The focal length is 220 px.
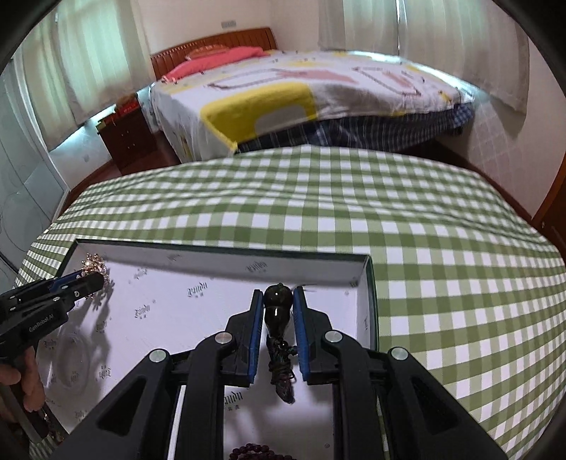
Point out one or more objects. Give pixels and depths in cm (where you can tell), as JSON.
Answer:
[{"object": "dark pendant", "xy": [278, 308], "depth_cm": 11.1}, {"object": "knotted cord", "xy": [281, 368]}]

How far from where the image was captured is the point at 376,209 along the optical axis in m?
0.199

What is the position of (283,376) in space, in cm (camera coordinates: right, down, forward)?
(0.4, 7.6, 10.7)

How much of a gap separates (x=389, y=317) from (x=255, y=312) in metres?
0.102

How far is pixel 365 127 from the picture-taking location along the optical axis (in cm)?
46.3

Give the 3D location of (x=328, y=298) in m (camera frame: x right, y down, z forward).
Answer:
(0.037, 0.039, 0.148)

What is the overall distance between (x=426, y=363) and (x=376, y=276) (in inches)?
3.15

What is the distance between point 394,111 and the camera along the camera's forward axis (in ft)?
1.528

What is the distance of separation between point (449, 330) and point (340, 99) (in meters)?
0.457

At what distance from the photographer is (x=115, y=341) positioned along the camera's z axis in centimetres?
14.1

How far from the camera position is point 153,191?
0.924 feet

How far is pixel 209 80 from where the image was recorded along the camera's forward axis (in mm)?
534

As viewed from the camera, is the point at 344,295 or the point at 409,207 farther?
the point at 409,207

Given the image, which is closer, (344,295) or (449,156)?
(344,295)

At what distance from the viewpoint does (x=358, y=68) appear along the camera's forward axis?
554mm

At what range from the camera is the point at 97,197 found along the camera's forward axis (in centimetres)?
35.4

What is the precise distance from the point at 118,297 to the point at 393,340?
24.5cm

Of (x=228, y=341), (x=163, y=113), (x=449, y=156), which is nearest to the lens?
(x=228, y=341)
